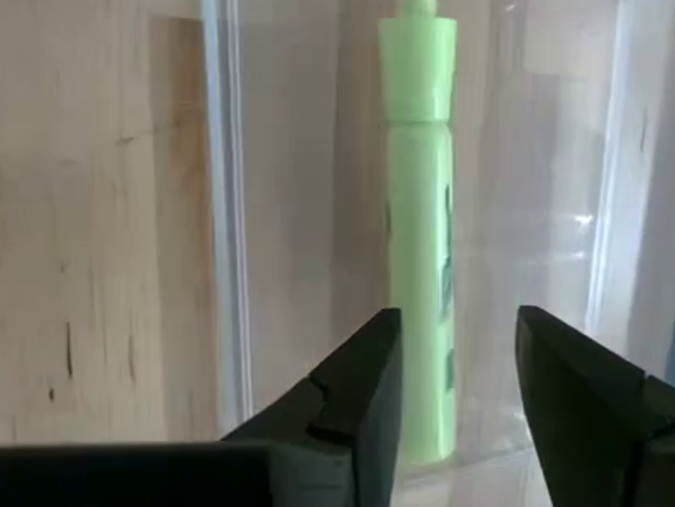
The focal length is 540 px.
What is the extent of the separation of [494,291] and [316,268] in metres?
0.059

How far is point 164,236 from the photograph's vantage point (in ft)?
0.448

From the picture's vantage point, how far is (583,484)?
0.230 feet

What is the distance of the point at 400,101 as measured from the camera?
13.0 cm

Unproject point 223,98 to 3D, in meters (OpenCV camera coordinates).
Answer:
(-0.027, -0.037, 0.131)

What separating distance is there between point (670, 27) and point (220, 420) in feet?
0.604

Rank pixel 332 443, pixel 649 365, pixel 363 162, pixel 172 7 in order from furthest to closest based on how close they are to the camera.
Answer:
pixel 649 365, pixel 363 162, pixel 172 7, pixel 332 443

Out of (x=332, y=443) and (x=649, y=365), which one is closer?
(x=332, y=443)

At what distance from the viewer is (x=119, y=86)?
126mm

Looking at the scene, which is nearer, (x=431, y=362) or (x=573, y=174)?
(x=431, y=362)

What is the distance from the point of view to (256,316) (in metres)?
0.148

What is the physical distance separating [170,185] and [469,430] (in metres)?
0.121

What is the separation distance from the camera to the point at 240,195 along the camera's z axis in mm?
138

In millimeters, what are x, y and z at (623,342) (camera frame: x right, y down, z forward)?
(106, 33, 187)

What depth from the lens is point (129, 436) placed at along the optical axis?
0.147 metres

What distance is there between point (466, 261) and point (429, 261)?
0.033m

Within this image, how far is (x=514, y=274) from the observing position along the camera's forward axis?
0.167 meters
